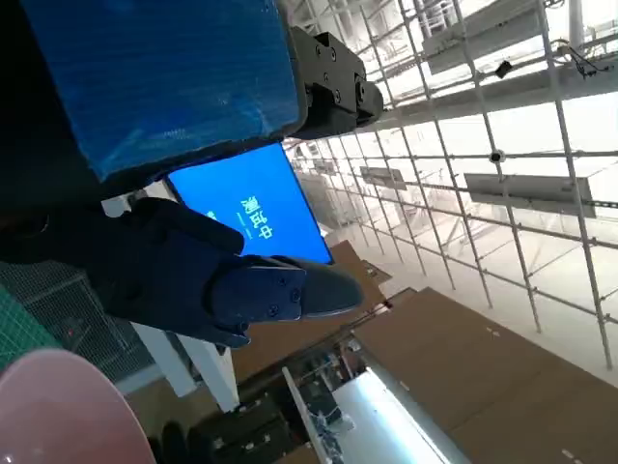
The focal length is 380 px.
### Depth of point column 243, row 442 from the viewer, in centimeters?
around 266.7 centimeters

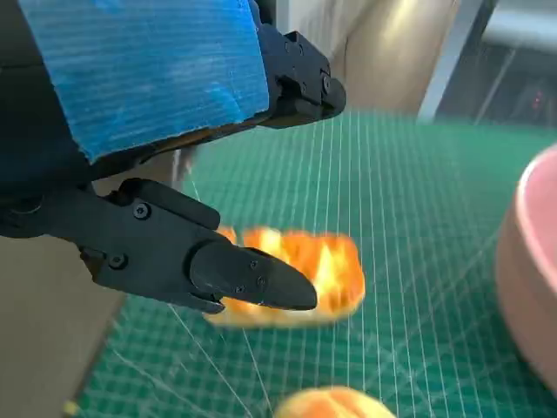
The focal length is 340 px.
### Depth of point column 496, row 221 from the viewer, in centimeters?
around 29.5 centimeters

